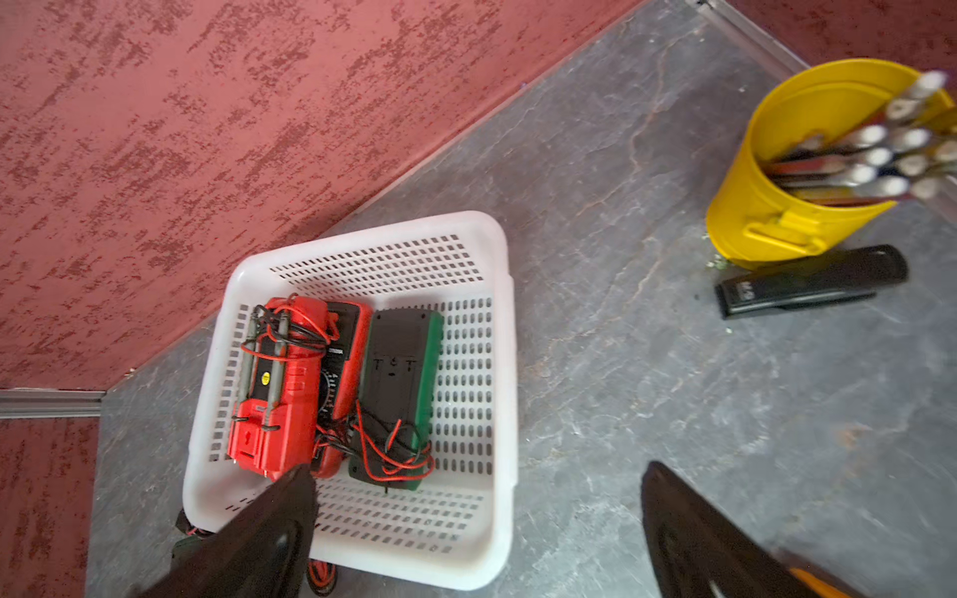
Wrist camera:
* **the green-edged multimeter @ <401, 382> left/right of gripper:** Left
* **the yellow cup @ <750, 205> left/right of gripper:** Right
* **the black stapler @ <810, 282> left/right of gripper:** Right
* **fingers-to-yellow cup @ <750, 205> vertical offset, tool frame:** 3.4 centimeters up
